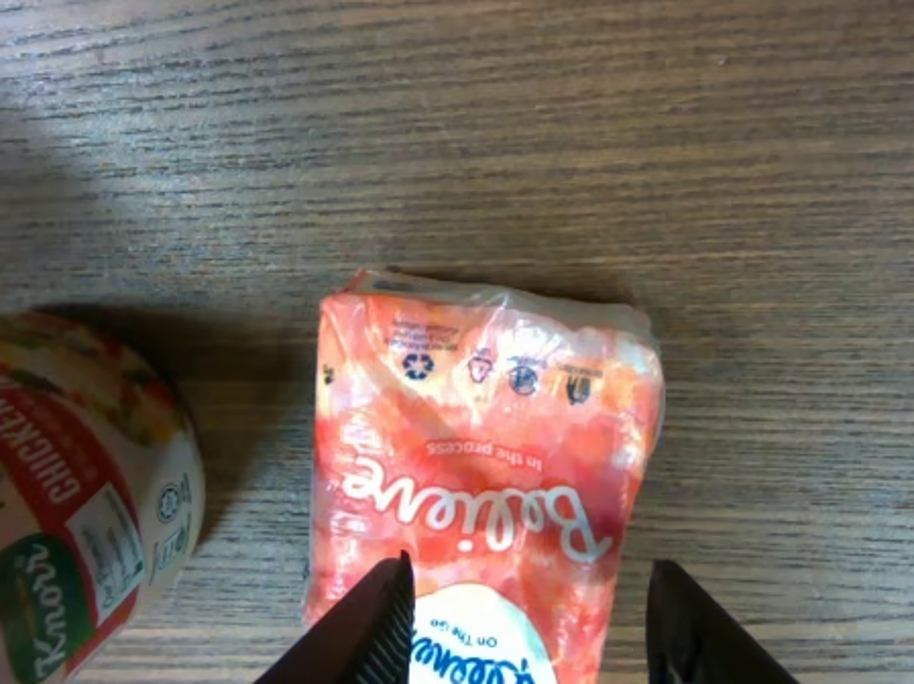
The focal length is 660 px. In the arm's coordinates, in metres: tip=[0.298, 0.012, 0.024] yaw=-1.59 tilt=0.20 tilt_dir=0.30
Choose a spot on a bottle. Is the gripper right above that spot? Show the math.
Bottle: pixel (43, 479)
Going straight down, the gripper lands at: (532, 551)
Offset right in the image ≈ -0.071 m
Offset up in the image ≈ 0.015 m
Image right, in the arm's axes = (cos(yaw), sin(yaw)) = (cos(-1.59), sin(-1.59)) = (-0.019, -1.000)
Image up, in the arm's axes = (-sin(yaw), cos(yaw)) = (1.000, -0.019)
Move = offset right × image right + offset up × image up = -0.071 × (-0.019, -1.000) + 0.015 × (1.000, -0.019) = (0.016, 0.071) m
New position = tip + move = (0.298, 0.012) + (0.016, 0.071) = (0.314, 0.083) m
Length of the move = √(0.016² + 0.071²) = 0.073 m
Lined up (within 0.02 m)? 0.073 ≥ 0.02, so no
